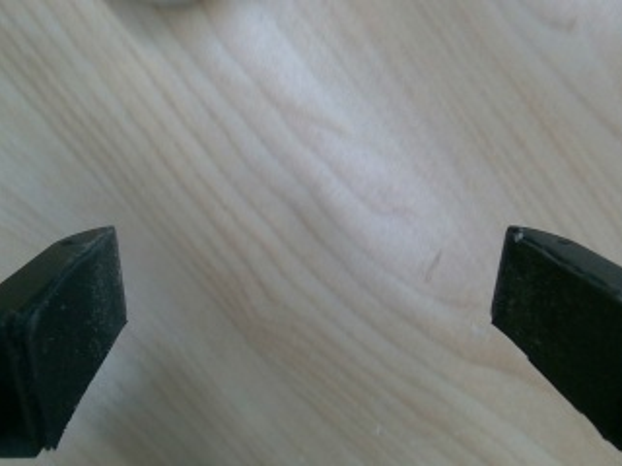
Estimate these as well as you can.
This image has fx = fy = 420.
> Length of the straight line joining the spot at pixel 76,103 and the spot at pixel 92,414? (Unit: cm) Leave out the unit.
11.8
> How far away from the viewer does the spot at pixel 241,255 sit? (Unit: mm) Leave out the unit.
161
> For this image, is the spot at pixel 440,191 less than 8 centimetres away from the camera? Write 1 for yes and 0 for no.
0
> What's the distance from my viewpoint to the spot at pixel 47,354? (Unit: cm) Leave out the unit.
5.9
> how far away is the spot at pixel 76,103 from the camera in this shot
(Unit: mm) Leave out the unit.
143
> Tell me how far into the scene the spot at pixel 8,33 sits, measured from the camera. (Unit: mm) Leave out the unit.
136
